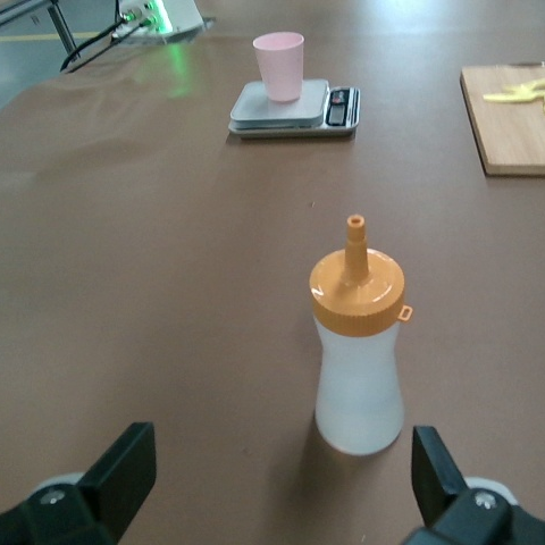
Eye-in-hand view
Judging by the image, how wide do you think the cup at 279,50 is? Answer in a sentence.
Answer: Side to side, the width of the cup at 279,50 is about 6.4 cm.
As seen in the photo, which lies farther from the camera: the scale at 325,112 or the bottle at 357,283? Answer in a sentence.
Answer: Ranking the scale at 325,112 and the bottle at 357,283 by depth, the farther comes out as the scale.
Can u tell how long the cup at 279,50 is
Answer in a sentence.
Answer: The estimate for the length of the cup at 279,50 is 10.1 cm.
For the log: distance between the bottle at 357,283 and the scale at 325,112? Answer in a sentence.
Answer: Measured point to point, the bottle at 357,283 and the scale at 325,112 are 51.6 cm apart.
